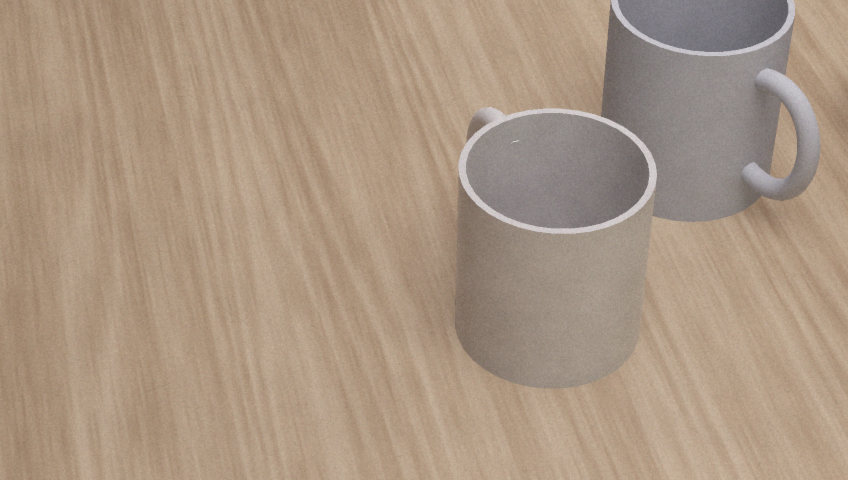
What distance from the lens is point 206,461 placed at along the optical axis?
79.9 centimetres

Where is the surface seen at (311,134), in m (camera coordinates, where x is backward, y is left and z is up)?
(-0.960, 0.055, 0.051)

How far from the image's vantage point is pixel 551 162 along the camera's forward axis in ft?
2.791

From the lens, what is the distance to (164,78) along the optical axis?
994mm

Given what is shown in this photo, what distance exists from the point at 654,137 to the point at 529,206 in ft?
0.226

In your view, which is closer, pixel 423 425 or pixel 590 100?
pixel 423 425

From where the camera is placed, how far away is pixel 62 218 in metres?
0.912

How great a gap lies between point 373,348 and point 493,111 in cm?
11.4

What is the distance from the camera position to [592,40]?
1.021m

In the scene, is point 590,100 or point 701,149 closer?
point 701,149

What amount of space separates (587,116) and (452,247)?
103 mm

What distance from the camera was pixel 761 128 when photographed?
2.926 ft

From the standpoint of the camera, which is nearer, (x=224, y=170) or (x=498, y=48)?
(x=224, y=170)

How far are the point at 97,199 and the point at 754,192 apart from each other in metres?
0.306

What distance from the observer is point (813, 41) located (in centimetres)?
102.2

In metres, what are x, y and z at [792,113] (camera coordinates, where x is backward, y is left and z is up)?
(-0.855, -0.159, 0.055)

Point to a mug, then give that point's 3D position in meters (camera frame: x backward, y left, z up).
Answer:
[708,100], at (-0.867, -0.125, 0.061)

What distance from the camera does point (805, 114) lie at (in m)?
0.853
